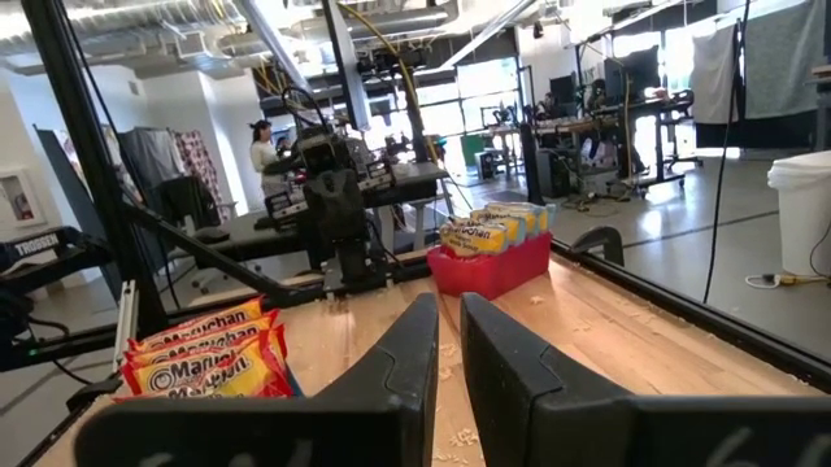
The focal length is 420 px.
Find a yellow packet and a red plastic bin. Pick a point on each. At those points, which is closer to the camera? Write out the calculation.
Yellow packet: pixel (483, 215), depth ≈ 70.4 cm
Red plastic bin: pixel (488, 276), depth ≈ 61.3 cm
Comparison: 61.3 < 70.4
Answer: red plastic bin
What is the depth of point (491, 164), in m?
5.463
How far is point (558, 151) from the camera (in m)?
4.983
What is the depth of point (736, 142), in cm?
529.7
